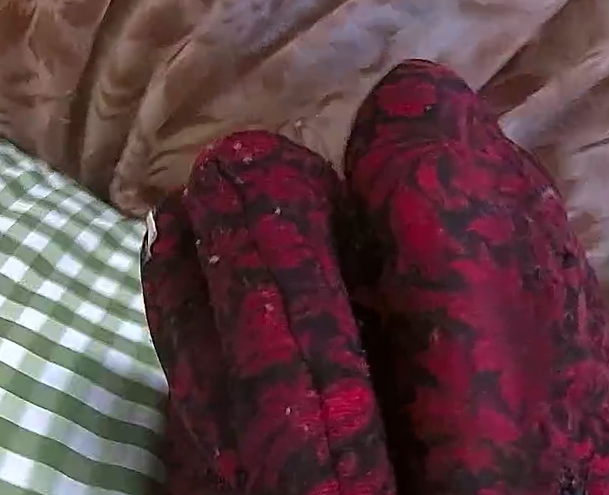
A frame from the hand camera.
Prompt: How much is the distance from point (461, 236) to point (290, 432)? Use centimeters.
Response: About 4.5 centimeters

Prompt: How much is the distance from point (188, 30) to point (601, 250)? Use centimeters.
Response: About 37.9 centimeters

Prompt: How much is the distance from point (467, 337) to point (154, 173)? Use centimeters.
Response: About 37.0 centimeters

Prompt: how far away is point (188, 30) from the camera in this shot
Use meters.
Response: About 0.320 meters

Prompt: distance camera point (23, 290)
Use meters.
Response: About 0.283 meters

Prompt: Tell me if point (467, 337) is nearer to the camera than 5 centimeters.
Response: No

